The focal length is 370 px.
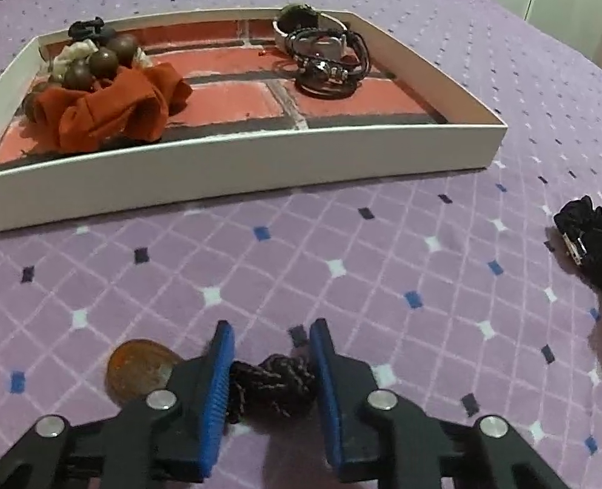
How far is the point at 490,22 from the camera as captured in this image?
0.66 meters

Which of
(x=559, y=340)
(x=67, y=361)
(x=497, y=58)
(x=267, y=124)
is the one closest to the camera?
(x=67, y=361)

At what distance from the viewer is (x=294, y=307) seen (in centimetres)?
14.3

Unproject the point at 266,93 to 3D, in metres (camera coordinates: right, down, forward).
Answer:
(-0.024, -0.109, 0.254)

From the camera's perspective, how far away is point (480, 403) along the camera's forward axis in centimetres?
12.3

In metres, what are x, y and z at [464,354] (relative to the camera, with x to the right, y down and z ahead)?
(0.066, 0.045, 0.137)

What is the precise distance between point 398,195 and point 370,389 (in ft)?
0.43

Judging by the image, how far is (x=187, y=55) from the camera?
291mm

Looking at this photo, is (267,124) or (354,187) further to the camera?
(267,124)

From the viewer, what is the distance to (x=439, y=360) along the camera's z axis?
134 mm

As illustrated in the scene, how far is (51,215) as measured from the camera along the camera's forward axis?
0.14 metres

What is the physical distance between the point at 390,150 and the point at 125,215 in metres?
0.14

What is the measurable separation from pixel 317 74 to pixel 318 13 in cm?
10.9

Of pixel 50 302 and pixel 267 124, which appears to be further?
pixel 267 124

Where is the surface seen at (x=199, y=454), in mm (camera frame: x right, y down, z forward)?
(-18, 40, 61)

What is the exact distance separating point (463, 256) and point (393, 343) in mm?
65

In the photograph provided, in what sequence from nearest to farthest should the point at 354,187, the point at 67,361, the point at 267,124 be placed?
1. the point at 67,361
2. the point at 354,187
3. the point at 267,124

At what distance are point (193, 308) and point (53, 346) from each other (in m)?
0.06

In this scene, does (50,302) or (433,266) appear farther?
(433,266)

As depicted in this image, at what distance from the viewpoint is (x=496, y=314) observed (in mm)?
151

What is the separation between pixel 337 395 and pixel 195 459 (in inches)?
1.36

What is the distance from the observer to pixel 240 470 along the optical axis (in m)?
0.10

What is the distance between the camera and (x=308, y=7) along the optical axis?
1.012 ft
